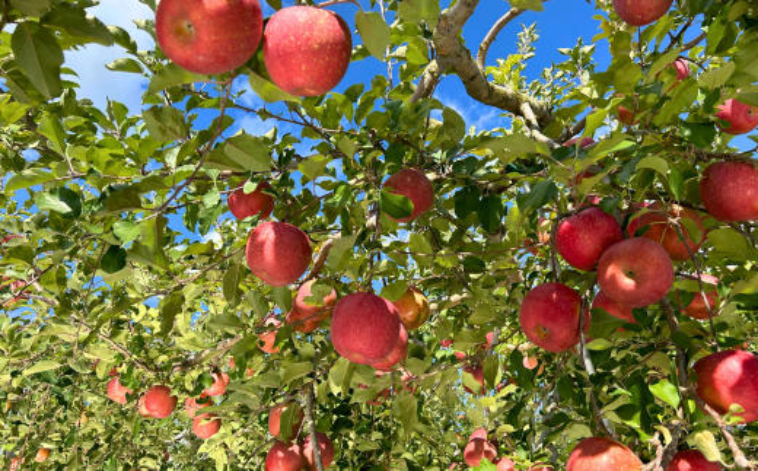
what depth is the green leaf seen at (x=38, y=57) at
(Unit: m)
That's 0.465 metres.
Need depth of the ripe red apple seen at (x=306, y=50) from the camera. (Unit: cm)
The camera is 49.8 centimetres from the ripe red apple seen at (x=306, y=50).
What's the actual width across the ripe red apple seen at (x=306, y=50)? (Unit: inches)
3.5 inches or so.
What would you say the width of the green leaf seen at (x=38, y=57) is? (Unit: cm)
It measures about 4.1 centimetres.
